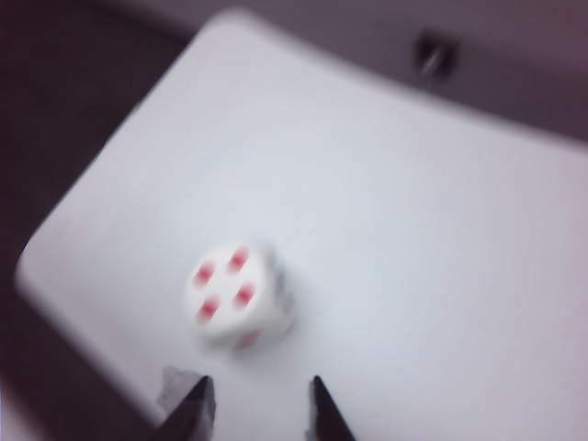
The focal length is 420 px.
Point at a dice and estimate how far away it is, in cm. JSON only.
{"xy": [237, 293], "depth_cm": 37.0}
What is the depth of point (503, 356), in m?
0.375
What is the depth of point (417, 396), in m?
0.377
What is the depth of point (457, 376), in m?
0.377
